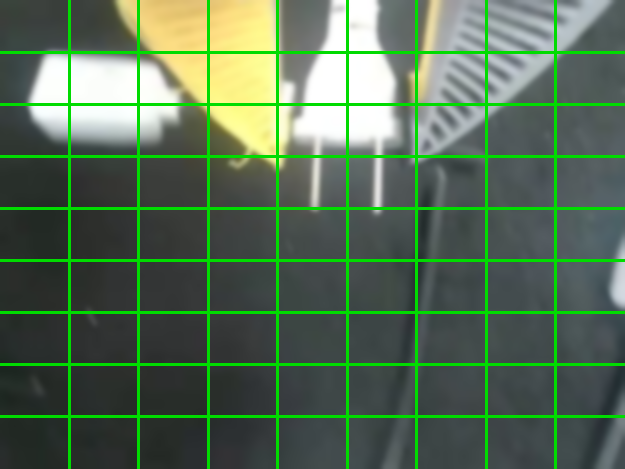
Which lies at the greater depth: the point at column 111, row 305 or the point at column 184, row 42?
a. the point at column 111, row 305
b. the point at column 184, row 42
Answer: a. the point at column 111, row 305
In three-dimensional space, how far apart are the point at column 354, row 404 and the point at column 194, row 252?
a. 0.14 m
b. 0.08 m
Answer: b. 0.08 m
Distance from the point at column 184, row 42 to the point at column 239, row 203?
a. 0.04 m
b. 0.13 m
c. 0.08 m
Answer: b. 0.13 m
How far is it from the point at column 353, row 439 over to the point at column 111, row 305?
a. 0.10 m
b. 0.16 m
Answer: a. 0.10 m
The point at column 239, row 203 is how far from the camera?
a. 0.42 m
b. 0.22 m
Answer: b. 0.22 m
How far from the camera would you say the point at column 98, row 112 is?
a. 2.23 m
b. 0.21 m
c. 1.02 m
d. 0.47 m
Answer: b. 0.21 m
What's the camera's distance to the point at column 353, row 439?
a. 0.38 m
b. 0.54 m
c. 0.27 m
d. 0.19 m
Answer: d. 0.19 m
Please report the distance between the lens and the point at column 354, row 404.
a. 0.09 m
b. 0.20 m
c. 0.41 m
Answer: b. 0.20 m
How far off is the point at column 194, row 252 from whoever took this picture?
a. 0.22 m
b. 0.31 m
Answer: a. 0.22 m
